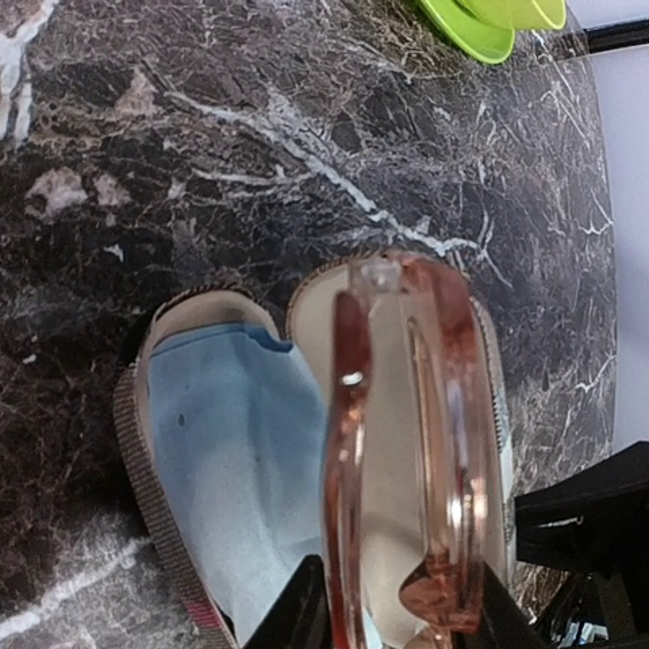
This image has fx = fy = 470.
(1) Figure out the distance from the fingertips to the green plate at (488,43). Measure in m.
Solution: 0.28 m
